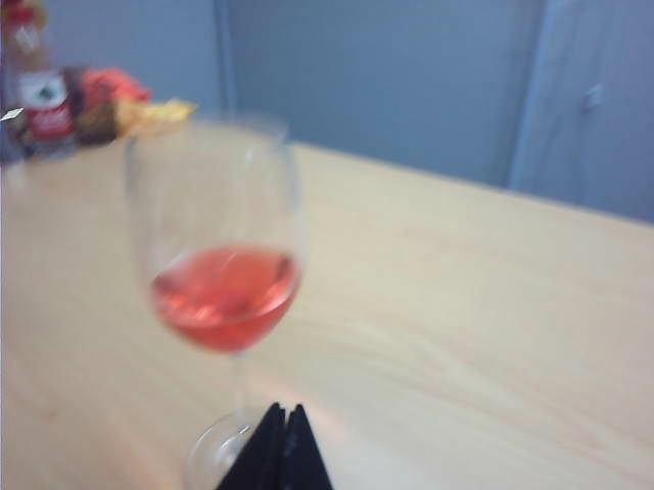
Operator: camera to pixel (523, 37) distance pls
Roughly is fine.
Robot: about 159 cm
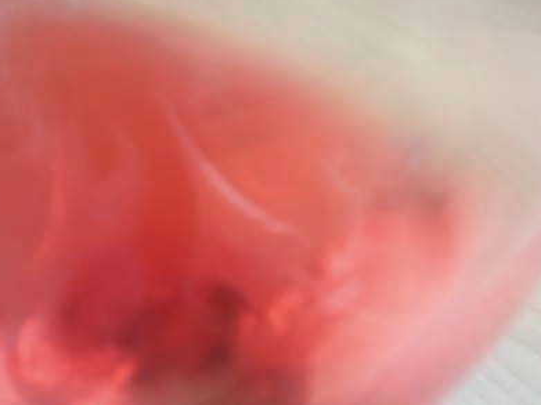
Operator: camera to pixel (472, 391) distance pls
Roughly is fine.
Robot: about 22 cm
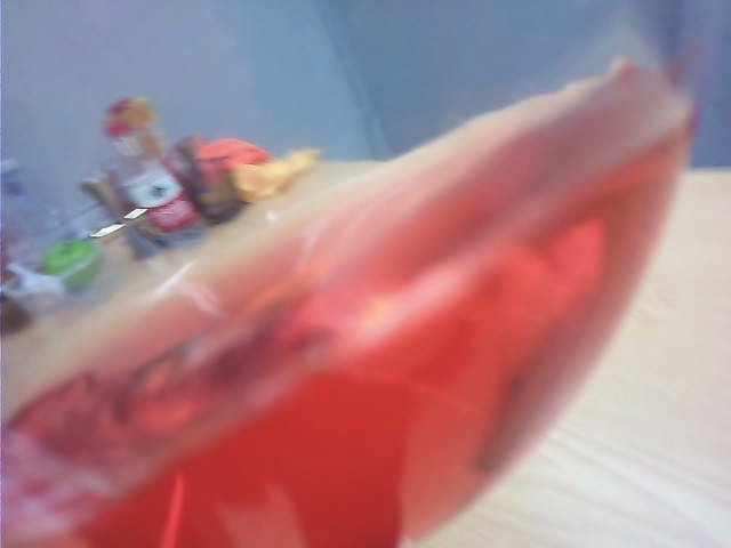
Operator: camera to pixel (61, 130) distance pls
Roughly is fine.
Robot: about 103 cm
